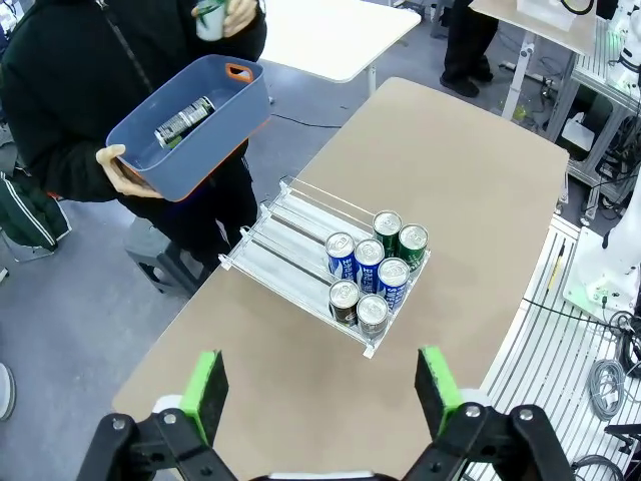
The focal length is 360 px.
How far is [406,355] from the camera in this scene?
647mm

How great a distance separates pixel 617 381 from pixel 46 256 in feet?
9.836

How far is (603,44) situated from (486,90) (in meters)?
0.995

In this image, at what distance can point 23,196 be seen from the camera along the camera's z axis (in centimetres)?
153.3

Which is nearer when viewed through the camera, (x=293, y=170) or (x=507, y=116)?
(x=507, y=116)

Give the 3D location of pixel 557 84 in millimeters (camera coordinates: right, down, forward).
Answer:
(1818, -1218, 2177)

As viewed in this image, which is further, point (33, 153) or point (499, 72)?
point (499, 72)

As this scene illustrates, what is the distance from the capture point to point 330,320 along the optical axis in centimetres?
68.6

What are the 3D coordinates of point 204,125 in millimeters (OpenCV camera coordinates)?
(-185, -183, 527)

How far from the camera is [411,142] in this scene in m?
0.893

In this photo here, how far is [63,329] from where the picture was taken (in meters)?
1.701

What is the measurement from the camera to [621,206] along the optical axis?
1.603 m

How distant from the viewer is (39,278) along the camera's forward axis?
1904 millimetres

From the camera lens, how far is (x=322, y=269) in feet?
2.452

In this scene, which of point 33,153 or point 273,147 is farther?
point 273,147

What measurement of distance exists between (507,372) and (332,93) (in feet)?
7.078

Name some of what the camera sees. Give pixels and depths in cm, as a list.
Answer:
- blue tub [215, 151]: 58.1 cm
- table [450, 190]: 81.1 cm
- beverage cans [370, 259]: 59.7 cm

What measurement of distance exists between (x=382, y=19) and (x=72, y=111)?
1203mm
